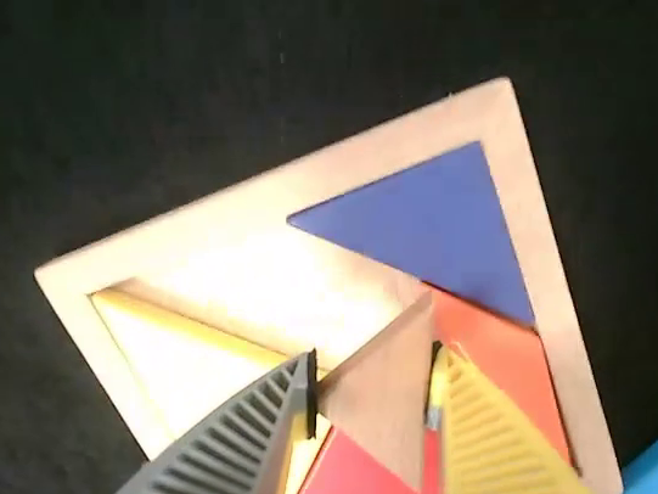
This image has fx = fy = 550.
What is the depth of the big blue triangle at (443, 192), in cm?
12.8
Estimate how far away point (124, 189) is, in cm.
13.4
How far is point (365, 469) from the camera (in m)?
0.158
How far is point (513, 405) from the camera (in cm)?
10.4
